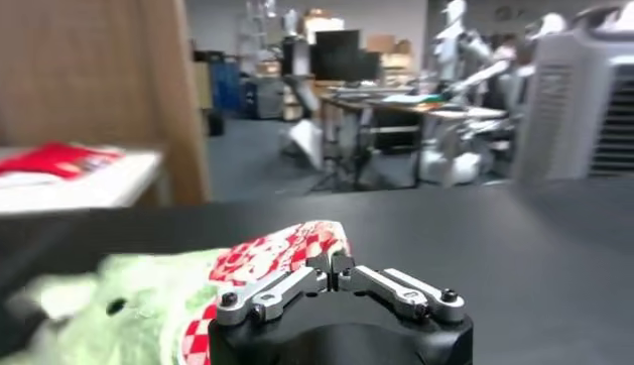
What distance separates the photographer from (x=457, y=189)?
677 mm

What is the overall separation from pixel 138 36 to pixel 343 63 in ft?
4.233

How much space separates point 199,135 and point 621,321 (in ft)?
3.244

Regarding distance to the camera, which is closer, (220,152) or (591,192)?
(591,192)

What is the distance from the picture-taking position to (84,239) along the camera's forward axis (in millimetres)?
492

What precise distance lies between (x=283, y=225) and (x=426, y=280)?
23.5 cm

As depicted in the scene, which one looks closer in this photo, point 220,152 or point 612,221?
point 612,221

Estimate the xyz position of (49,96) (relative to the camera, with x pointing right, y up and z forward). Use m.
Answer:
(-0.959, 0.309, 1.173)

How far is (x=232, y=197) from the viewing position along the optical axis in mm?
2782

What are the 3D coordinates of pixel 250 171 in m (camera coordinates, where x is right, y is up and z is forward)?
(-0.689, 0.109, 3.433)

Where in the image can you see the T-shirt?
(144, 310)

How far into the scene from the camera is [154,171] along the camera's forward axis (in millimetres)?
943

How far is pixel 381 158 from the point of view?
3.809 meters

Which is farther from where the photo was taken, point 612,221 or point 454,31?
point 454,31

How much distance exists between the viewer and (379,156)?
390.3 centimetres

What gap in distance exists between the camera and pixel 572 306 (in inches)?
14.07

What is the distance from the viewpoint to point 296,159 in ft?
12.459

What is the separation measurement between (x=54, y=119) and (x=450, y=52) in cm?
266.8
